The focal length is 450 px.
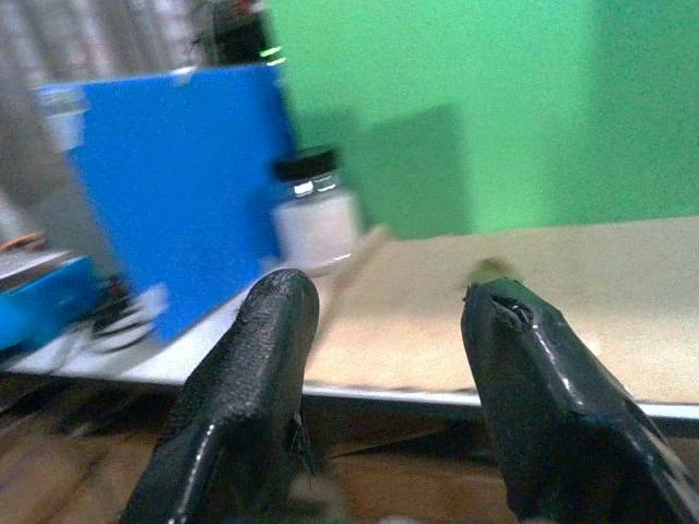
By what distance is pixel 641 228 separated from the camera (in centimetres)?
51.1

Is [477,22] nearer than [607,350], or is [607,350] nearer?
[607,350]

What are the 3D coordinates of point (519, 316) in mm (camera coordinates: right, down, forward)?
(28, 9, 75)

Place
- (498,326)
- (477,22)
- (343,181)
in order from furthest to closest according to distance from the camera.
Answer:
(343,181) → (477,22) → (498,326)

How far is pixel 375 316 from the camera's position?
1.507ft

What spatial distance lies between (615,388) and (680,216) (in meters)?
0.578

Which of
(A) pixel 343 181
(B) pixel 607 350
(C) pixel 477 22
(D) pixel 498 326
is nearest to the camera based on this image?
(D) pixel 498 326

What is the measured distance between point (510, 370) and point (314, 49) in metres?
0.595

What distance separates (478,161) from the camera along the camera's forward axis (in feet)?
1.868

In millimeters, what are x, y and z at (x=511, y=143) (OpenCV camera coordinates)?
(199, -150, 547)

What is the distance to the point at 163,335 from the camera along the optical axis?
50.2 cm

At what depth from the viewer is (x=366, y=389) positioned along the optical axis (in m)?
0.353

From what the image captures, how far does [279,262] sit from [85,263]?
0.278 m

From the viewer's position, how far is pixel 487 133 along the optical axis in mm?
552

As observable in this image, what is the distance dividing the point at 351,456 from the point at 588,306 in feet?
1.047

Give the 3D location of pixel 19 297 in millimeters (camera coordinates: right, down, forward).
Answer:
(-410, 42, 540)

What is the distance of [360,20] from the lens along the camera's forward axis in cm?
54.7

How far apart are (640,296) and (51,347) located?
66.4 cm

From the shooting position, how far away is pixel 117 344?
527 mm

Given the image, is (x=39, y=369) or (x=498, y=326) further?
(x=39, y=369)

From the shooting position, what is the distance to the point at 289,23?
22.75 inches

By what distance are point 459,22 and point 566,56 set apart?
127 mm

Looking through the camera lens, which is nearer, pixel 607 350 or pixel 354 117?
pixel 607 350
